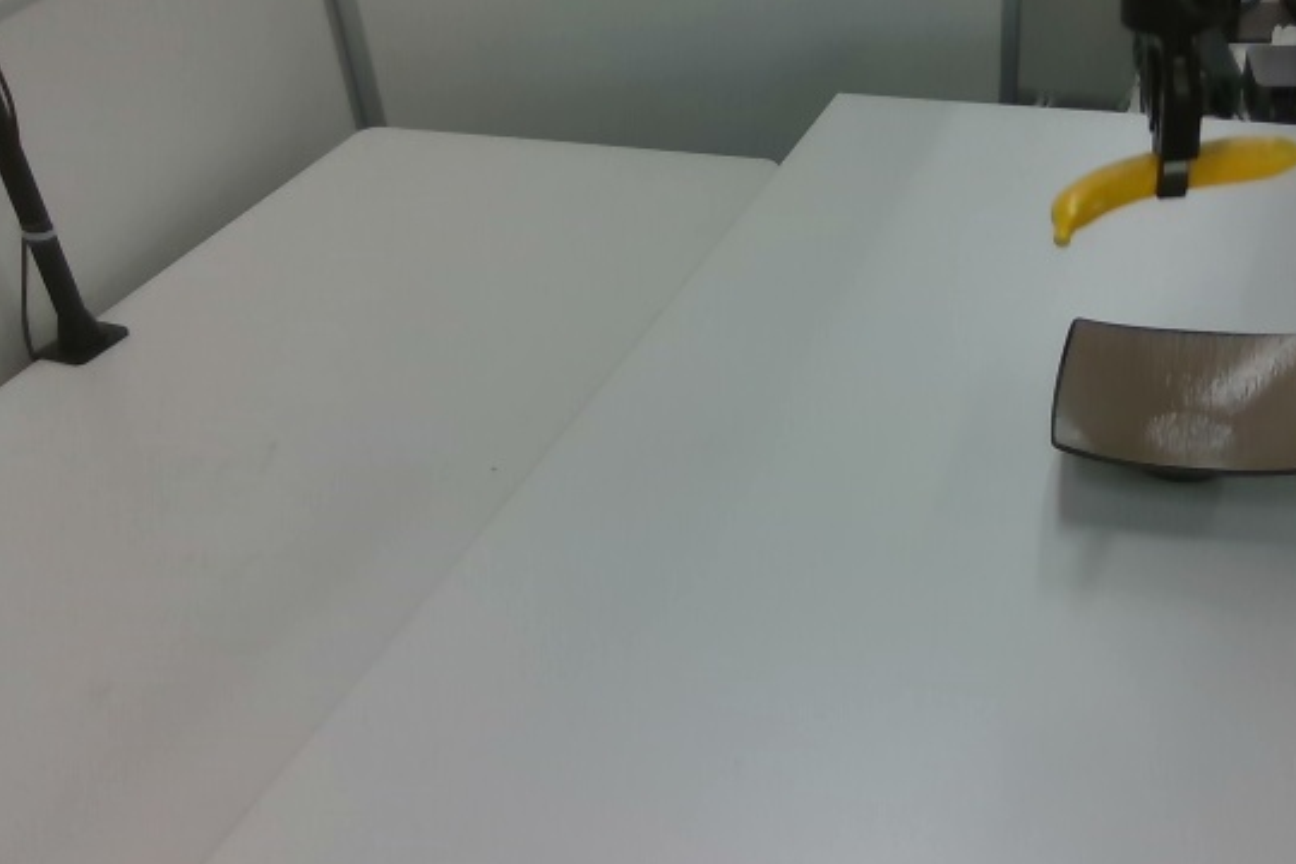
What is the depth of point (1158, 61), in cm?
105.4
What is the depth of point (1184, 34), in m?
1.022
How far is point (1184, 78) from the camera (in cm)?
102.4
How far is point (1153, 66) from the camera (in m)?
1.055
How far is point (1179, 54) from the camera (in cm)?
103.1
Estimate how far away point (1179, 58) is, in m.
1.033
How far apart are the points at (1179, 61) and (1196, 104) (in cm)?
3.6
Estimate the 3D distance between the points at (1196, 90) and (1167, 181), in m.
0.089
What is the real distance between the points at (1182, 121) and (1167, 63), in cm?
4.1
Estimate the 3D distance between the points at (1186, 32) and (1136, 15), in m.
0.037
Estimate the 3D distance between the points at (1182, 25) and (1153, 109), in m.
0.067
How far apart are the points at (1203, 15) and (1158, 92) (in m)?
0.064
